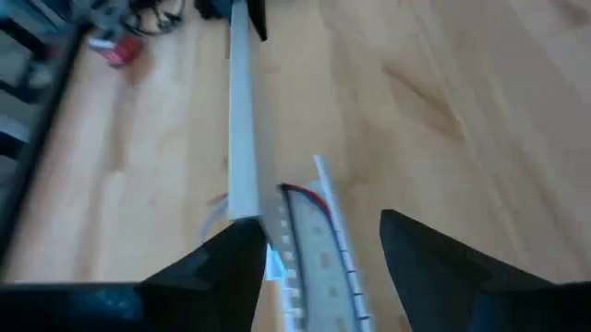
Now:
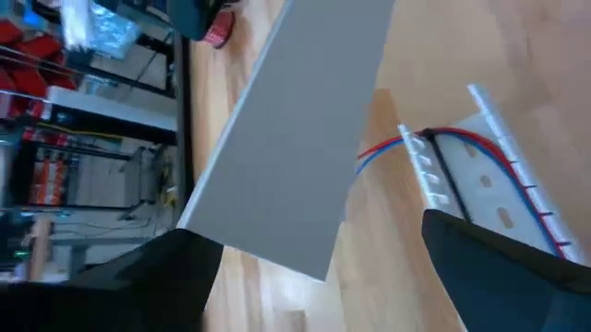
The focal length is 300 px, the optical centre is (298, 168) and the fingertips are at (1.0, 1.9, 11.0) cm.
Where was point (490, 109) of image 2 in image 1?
[327, 178]
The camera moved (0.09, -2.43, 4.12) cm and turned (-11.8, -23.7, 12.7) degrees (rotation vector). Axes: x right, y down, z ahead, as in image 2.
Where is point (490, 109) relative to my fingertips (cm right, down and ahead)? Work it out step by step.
Same point in image 1: (327, 178)
Lens distortion: small, but the parallax is too slight for a reliable depth
Depth ≈ 21.2 cm
Right of the camera ≈ 13.8 cm
Down from the camera ≈ -4.2 cm
From the fingertips = (right, down, depth) - fingertips = (13.8, -4.2, 21.2) - (1.0, 1.9, 11.0) = (12.8, -6.1, 10.2) cm
If I closed now, would that point be between the fingertips? no
